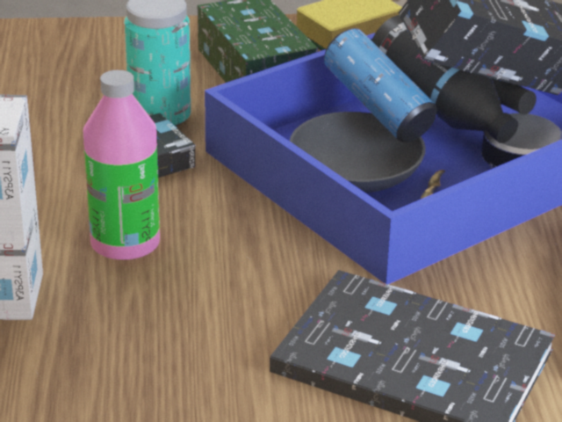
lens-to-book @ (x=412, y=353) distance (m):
1.23
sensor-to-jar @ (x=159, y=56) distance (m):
1.52
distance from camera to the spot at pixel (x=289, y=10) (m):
3.76
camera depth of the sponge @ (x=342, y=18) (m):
1.74
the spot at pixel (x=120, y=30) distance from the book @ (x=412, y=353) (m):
0.72
